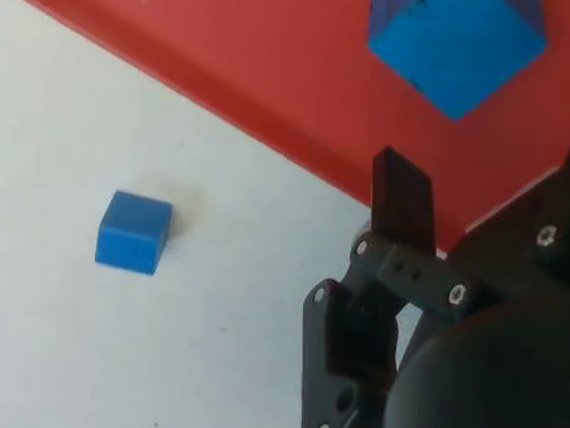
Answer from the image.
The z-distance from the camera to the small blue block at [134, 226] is 41 cm.
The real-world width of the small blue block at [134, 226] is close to 3 cm.
